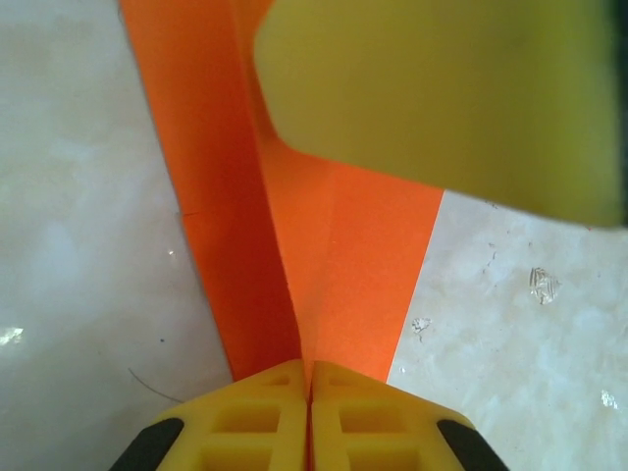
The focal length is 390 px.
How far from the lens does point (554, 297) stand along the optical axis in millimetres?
149

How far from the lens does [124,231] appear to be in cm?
8.1

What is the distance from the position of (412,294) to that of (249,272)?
5.2 centimetres

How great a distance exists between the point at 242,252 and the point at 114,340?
0.033m

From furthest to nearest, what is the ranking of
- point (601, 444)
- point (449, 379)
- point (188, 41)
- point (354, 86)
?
point (601, 444)
point (449, 379)
point (188, 41)
point (354, 86)

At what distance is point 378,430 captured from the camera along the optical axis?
72mm

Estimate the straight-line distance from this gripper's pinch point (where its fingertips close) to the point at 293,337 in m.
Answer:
0.011

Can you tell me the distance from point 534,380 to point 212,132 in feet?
0.449

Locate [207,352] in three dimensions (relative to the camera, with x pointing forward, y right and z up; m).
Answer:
(0.087, -0.022, -0.026)

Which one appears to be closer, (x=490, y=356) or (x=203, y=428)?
(x=203, y=428)

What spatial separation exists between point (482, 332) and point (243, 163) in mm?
95

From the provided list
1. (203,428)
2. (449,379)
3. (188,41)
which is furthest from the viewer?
(449,379)

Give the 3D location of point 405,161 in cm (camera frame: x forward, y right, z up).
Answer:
(3.8, 1.0, 0.8)

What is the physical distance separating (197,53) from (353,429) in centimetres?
8.8

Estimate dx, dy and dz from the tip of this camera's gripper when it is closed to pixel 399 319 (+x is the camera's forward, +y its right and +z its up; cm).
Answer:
(2.0, 2.6, 1.1)

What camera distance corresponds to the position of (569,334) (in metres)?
0.151

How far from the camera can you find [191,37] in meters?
0.090

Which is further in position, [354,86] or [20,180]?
[20,180]

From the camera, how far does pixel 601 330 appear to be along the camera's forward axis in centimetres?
16.2

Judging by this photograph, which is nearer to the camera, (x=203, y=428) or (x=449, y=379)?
(x=203, y=428)

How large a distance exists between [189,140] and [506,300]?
0.385 ft

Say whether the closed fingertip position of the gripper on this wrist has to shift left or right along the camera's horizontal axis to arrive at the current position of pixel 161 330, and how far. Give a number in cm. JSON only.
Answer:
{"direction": "left", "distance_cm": 3.2}

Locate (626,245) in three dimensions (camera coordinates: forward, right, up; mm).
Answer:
(180, 150, -3)

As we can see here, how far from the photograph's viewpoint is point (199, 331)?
8.6 centimetres

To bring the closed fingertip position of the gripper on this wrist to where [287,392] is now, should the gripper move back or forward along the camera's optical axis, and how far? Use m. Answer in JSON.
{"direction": "back", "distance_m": 0.020}

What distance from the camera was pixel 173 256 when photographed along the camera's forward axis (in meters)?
0.086

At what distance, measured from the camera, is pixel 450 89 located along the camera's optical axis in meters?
0.031
